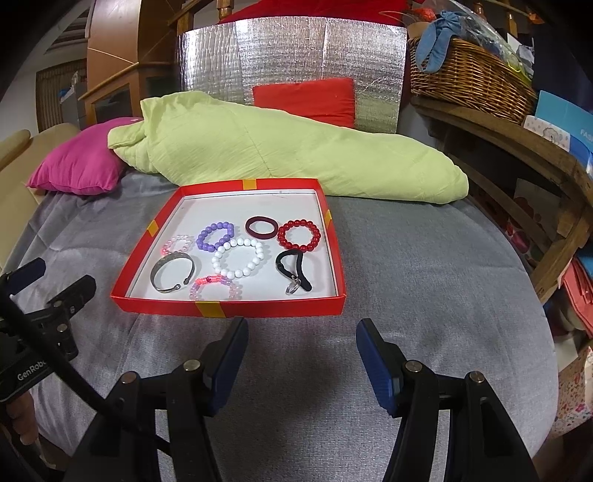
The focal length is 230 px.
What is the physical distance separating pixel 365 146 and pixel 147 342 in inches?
18.15

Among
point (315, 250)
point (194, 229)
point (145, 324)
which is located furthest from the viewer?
point (194, 229)

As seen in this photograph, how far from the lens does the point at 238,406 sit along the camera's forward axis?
6.08 inches

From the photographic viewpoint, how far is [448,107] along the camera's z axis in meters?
0.460

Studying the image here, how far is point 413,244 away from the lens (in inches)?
12.41

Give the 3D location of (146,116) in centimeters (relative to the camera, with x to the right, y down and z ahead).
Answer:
(-37.2, -35.1, 37.2)

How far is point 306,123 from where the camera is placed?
40.1cm

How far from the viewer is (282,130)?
15.16 inches

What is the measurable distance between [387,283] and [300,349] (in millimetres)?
131

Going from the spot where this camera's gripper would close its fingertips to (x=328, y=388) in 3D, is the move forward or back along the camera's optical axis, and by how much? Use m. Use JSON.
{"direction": "forward", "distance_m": 0.039}

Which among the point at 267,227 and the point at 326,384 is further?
the point at 267,227

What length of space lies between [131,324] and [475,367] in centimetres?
38.0

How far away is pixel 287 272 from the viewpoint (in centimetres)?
24.7

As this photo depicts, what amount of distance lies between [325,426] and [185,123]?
0.547m

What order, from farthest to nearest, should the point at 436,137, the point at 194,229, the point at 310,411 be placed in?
the point at 436,137 → the point at 194,229 → the point at 310,411

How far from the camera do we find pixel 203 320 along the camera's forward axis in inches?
8.42

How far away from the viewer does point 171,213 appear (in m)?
0.349

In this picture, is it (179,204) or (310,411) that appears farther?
(179,204)

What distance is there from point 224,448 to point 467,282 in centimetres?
34.3

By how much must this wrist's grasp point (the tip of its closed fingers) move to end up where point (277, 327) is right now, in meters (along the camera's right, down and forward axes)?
(-0.024, 0.027, 0.082)

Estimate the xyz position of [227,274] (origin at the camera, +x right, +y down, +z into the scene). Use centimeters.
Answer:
(-8.2, 1.5, 24.5)

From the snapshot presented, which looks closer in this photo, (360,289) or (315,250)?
(360,289)

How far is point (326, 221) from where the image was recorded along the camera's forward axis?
31.4 centimetres

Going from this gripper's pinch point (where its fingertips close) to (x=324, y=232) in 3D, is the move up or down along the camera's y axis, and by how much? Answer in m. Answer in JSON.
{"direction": "up", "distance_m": 0.077}

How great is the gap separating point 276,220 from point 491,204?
0.784 m

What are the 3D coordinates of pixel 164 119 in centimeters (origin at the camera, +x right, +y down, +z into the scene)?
(-31.5, -32.9, 38.2)

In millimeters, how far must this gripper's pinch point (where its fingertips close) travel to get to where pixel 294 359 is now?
77
